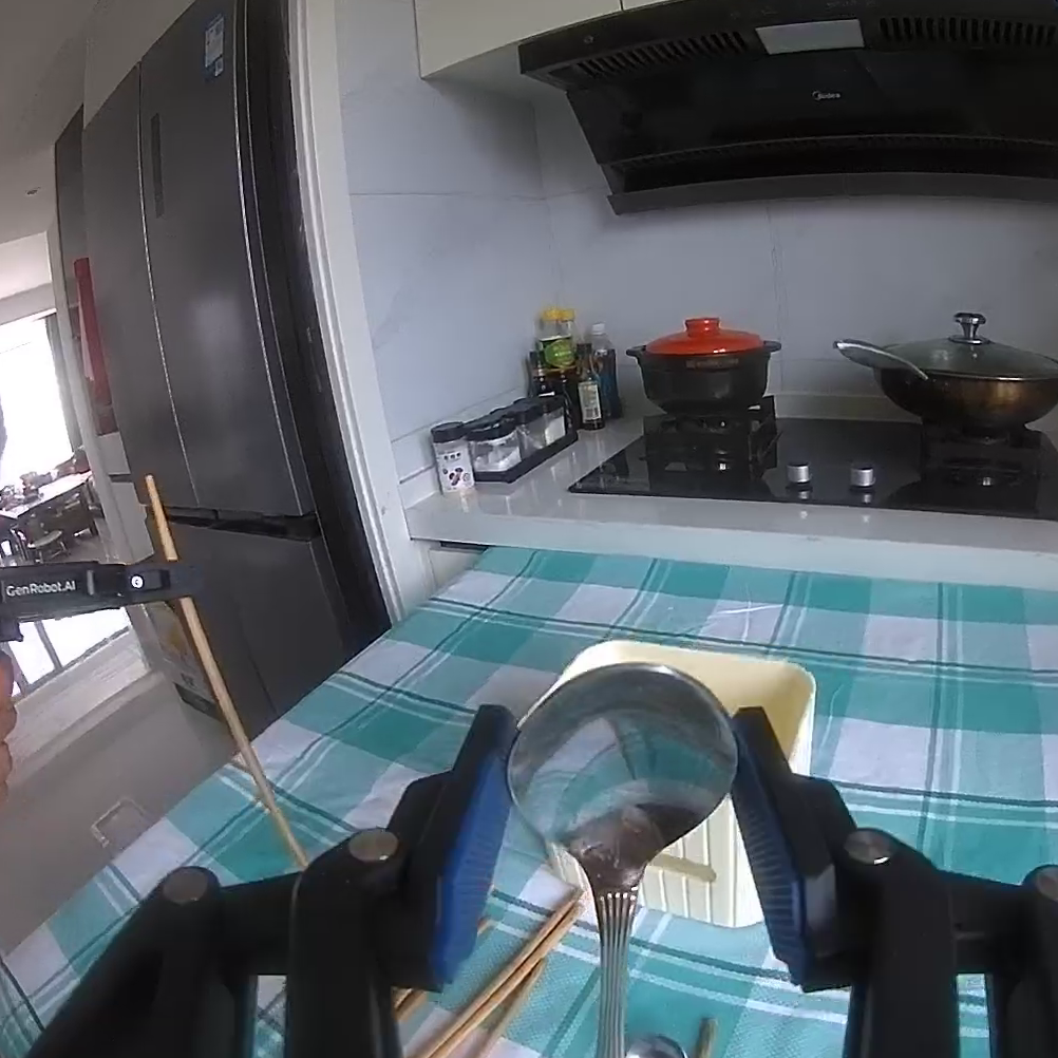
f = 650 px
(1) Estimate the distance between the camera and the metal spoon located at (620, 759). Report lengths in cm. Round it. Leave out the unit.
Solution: 11
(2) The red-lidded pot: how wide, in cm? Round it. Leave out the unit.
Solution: 20
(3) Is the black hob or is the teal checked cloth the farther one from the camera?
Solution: black hob
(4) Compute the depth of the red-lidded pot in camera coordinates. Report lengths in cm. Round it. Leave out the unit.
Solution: 95
